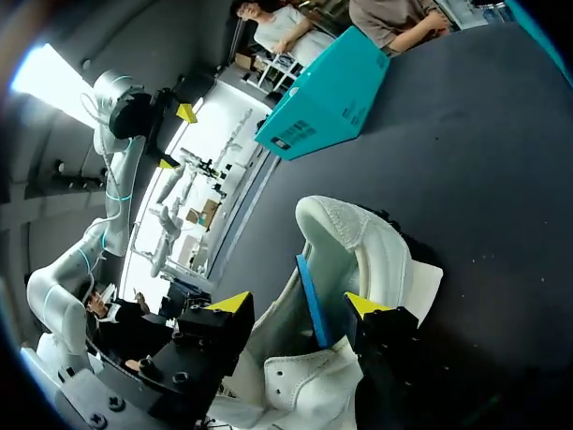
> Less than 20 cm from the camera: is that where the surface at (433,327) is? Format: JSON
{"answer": true}
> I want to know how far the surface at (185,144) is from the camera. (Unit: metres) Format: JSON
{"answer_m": 4.081}
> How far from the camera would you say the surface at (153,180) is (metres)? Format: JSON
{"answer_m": 3.884}
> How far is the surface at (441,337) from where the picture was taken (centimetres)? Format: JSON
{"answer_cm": 9.0}
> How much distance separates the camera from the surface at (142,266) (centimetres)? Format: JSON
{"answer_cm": 390.5}
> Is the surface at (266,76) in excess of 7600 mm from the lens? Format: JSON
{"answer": false}
